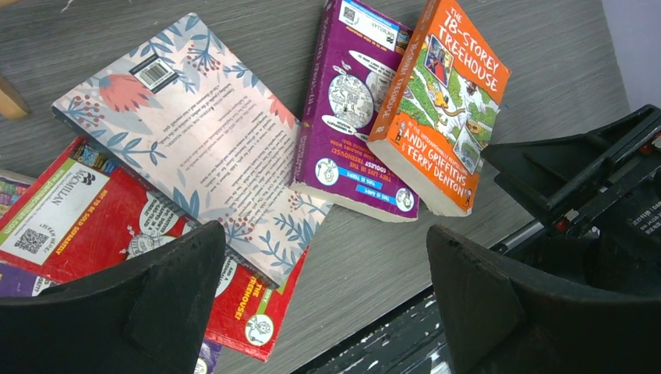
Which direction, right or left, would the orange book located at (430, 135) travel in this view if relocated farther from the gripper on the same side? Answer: right
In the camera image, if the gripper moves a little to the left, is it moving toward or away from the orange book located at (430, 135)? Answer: away from
